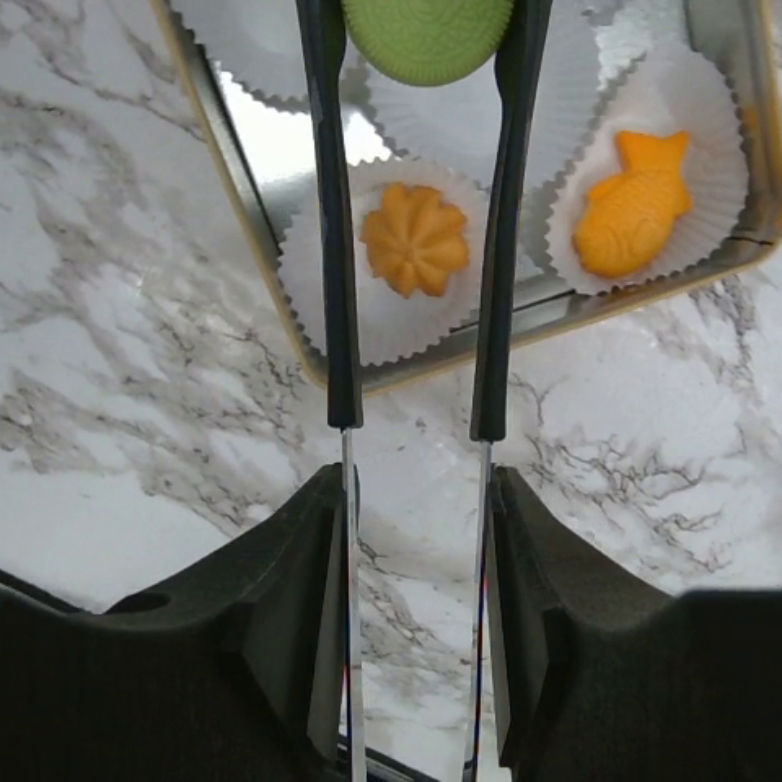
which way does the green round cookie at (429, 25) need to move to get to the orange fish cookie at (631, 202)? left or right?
Right.
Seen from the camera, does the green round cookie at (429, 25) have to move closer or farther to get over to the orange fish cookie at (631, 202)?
Farther.
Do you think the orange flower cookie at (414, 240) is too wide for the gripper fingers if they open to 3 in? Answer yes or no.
No.
